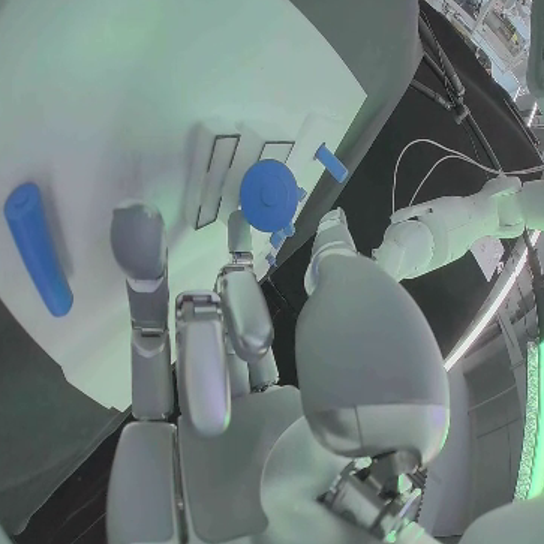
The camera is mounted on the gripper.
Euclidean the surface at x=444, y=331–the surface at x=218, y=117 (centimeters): 128.2
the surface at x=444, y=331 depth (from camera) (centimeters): 84.8
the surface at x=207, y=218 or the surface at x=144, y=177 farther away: surface at x=207, y=218
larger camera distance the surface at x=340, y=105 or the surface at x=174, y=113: surface at x=340, y=105
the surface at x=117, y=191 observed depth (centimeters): 7.1
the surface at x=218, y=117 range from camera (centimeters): 9.1
